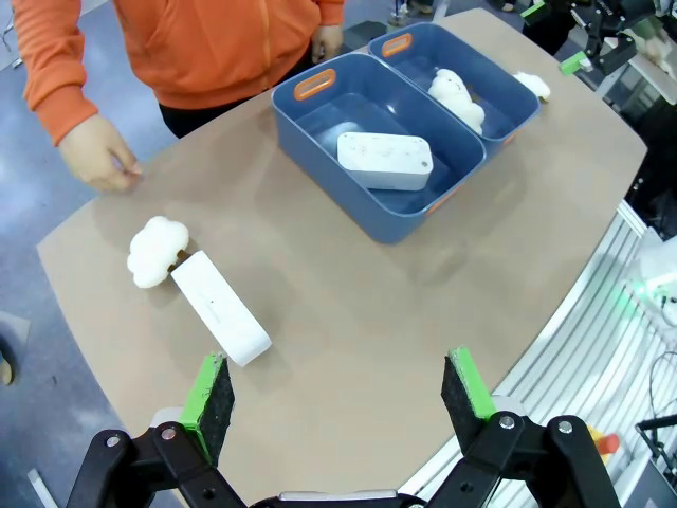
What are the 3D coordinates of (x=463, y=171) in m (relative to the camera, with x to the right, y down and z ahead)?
(0.195, -0.136, 0.565)

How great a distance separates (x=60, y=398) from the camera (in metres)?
1.225

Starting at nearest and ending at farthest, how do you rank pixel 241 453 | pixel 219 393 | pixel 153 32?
pixel 219 393
pixel 241 453
pixel 153 32

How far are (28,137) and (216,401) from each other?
251.1cm

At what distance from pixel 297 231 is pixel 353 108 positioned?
0.251 meters

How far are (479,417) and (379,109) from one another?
607mm

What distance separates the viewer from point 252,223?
52.7 centimetres

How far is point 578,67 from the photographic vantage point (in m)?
0.340

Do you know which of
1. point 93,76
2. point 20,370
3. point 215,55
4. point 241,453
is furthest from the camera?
point 93,76

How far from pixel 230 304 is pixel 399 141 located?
328mm

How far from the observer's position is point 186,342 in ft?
1.489

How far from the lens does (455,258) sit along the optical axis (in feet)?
1.764

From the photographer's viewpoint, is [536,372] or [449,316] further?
[536,372]

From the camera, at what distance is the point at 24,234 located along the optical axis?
1.459 metres

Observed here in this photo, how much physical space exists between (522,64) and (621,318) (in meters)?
0.638

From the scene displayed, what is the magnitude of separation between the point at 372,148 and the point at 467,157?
146 millimetres

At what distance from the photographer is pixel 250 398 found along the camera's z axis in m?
0.436

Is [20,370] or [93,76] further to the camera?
[93,76]

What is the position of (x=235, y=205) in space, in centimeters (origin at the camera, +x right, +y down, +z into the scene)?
(-14.8, -7.8, 53.6)

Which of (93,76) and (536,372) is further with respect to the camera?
(93,76)

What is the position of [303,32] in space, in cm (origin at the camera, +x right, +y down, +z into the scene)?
(-6.6, -42.7, 63.2)

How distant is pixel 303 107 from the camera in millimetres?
585

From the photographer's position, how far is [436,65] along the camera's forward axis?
2.286 feet
